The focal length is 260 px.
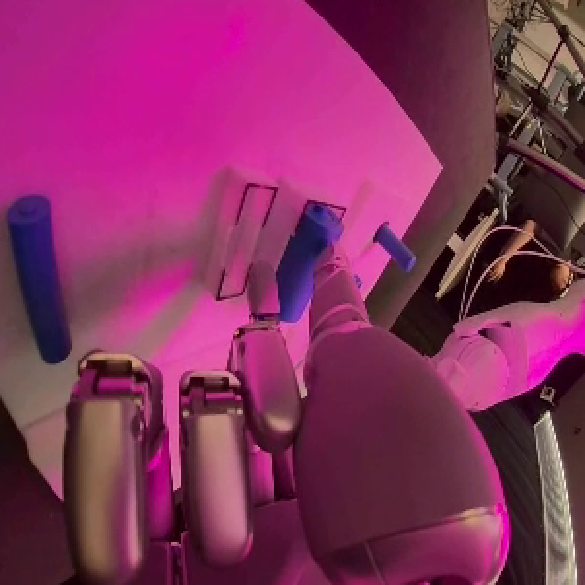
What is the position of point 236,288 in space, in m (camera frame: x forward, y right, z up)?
(0.144, -0.031, 0.002)

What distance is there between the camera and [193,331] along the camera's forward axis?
0.517 ft

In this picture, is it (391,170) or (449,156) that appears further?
(449,156)

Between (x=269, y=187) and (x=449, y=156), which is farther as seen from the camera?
(x=449, y=156)

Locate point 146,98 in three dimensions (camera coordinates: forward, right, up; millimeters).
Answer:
(74, -49, 54)

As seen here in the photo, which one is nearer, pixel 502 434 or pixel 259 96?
pixel 259 96

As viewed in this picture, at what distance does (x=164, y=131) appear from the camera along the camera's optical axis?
85 mm

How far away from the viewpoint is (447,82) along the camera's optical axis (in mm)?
186

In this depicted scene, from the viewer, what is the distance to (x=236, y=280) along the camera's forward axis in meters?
0.141

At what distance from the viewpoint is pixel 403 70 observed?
0.146 metres

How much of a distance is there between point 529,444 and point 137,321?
323.8cm

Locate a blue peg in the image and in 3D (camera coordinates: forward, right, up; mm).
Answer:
(308, 259), at (145, 8, 15)

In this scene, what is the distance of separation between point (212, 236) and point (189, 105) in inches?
2.11

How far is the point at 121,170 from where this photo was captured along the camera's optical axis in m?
0.081

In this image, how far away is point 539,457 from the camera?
1.747 metres

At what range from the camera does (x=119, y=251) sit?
9.6 cm

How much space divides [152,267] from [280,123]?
79 millimetres

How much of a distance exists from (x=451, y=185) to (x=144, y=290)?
1.388 ft
